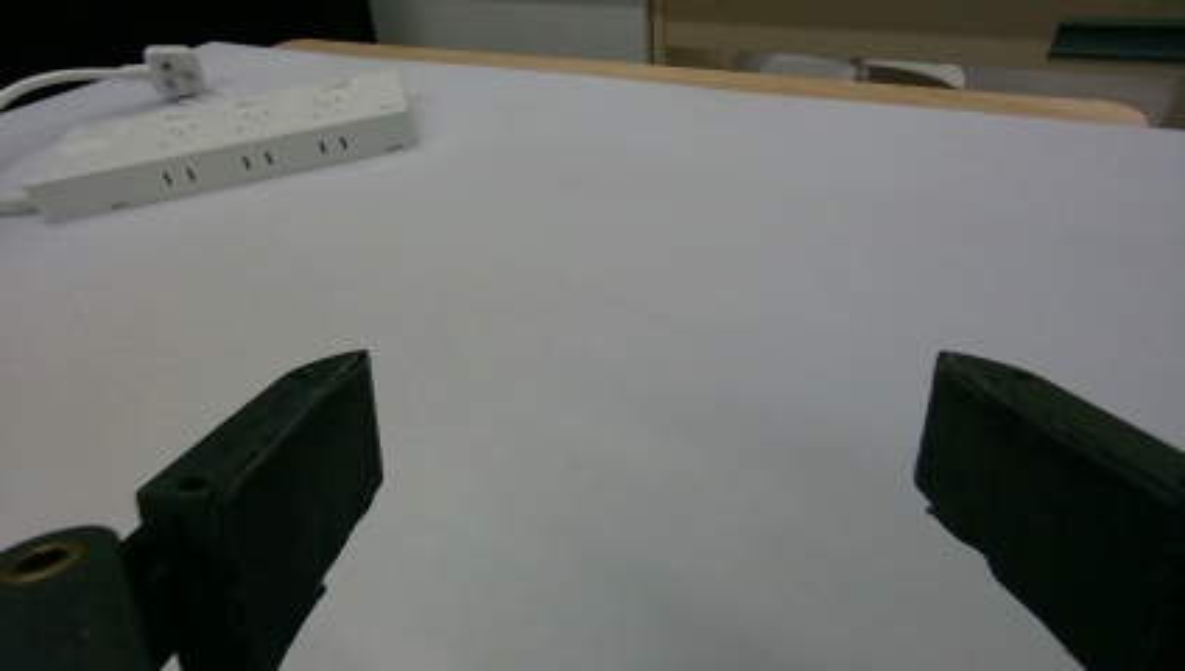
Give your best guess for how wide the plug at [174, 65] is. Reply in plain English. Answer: It measures about 0.040 m.
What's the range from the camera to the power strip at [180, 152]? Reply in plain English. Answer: The camera is 0.344 m from the power strip at [180, 152].
